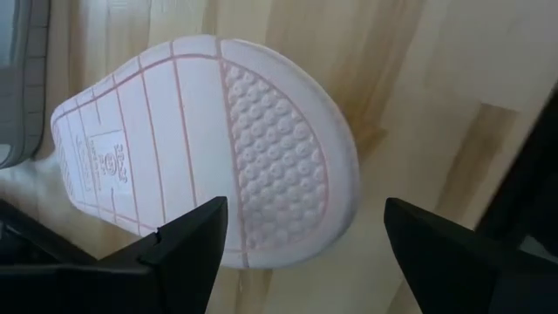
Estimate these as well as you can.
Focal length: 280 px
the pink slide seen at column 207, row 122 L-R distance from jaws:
Left by 1.6 in
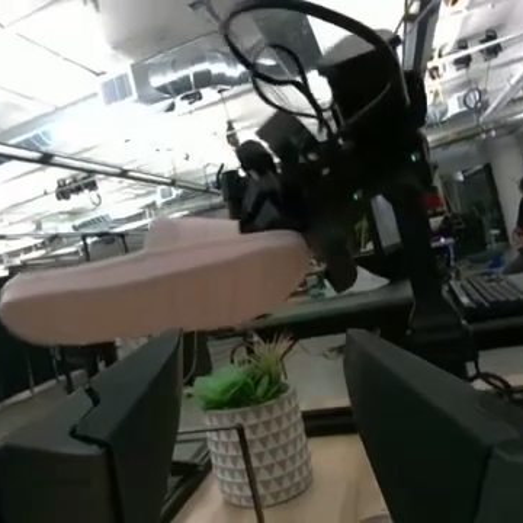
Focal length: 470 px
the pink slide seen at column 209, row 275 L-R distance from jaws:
Left by 0.8 in
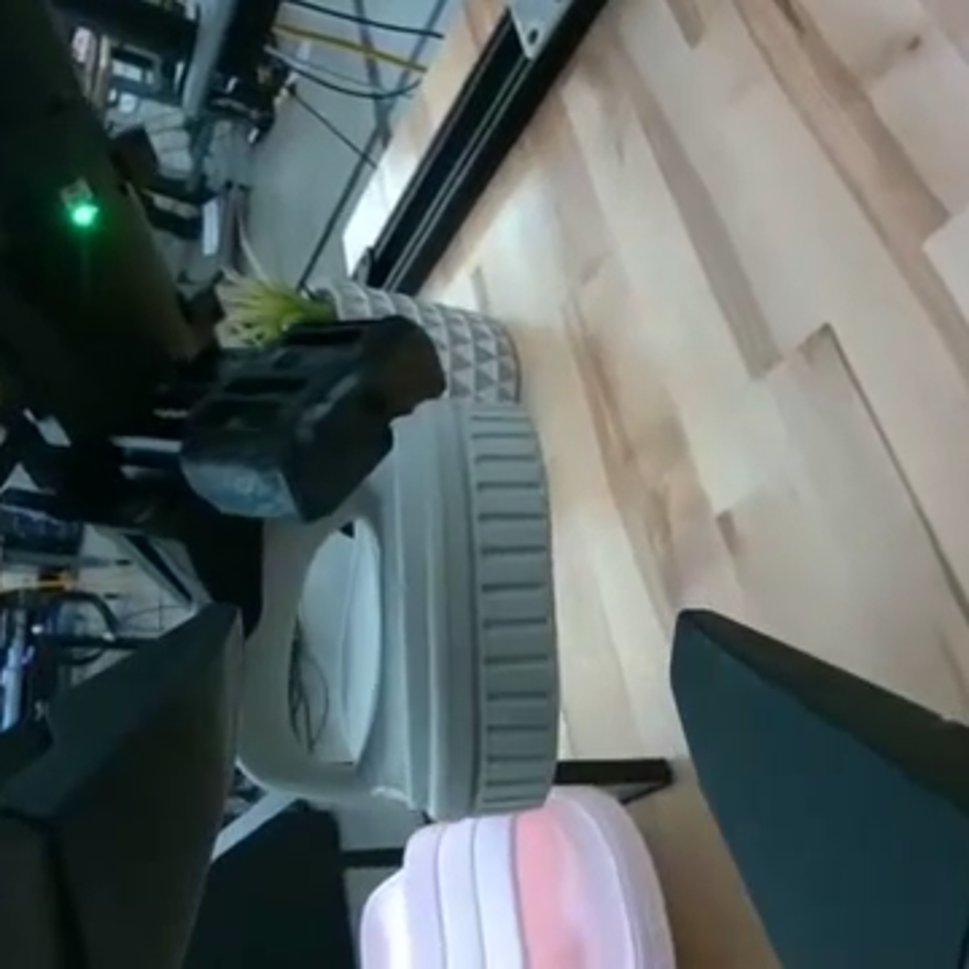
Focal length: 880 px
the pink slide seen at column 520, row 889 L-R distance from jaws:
Right by 1.8 in
